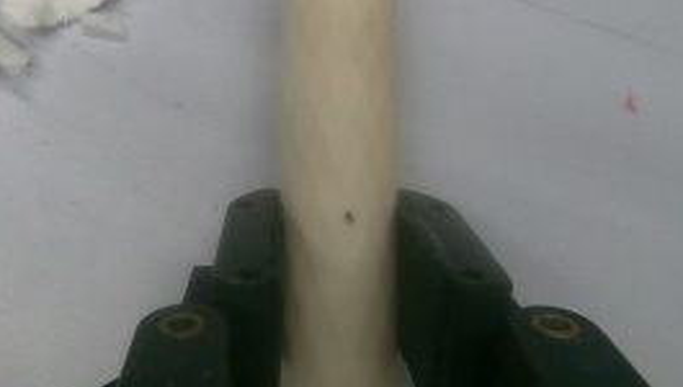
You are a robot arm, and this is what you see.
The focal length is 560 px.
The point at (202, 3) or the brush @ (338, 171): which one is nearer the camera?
The brush @ (338, 171).
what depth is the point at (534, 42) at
14 cm.
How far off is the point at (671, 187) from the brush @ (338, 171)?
8 cm.
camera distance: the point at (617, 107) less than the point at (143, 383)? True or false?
False.
